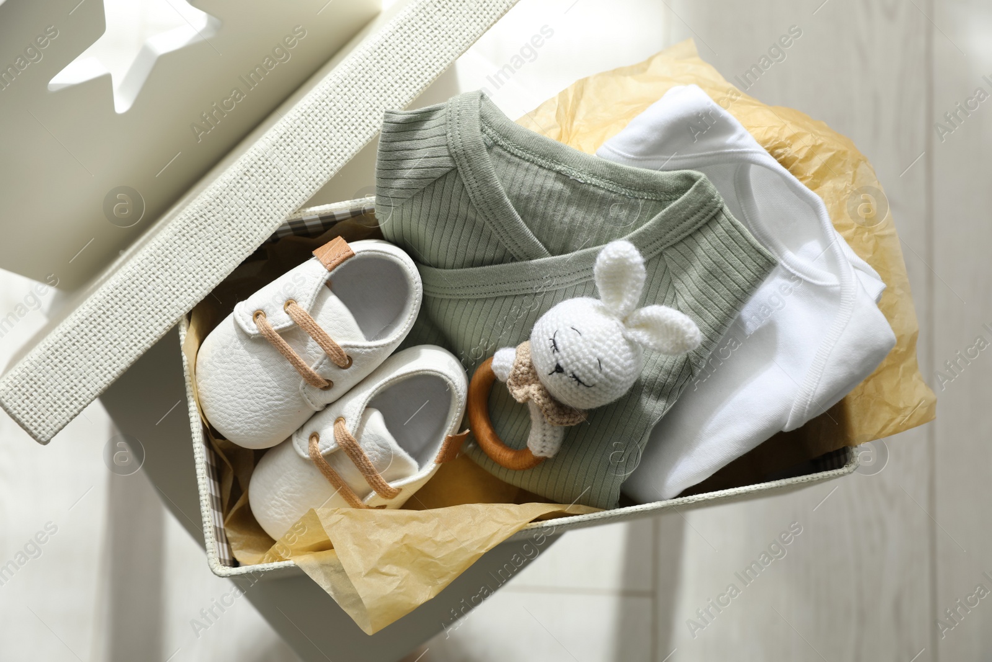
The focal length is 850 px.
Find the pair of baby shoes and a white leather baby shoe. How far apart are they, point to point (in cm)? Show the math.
Pair of baby shoes: at (332, 384), depth: about 38.9 cm
White leather baby shoe: at (305, 340), depth: about 38.4 cm
Difference in the image plane: about 2.3 cm
Depth difference = 38.9 - 38.4 = 0.5 cm
Total distance = sqrt(difference in the image plane^2 + depth difference^2) = sqrt(2.3^2 + 0.5^2) = 2.4 cm
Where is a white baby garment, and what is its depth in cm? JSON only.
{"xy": [778, 321], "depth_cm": 39.9}
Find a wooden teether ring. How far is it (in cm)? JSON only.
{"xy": [487, 425], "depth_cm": 40.7}
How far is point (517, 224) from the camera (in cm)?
38.6
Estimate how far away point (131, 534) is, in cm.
55.3
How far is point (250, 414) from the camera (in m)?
0.387
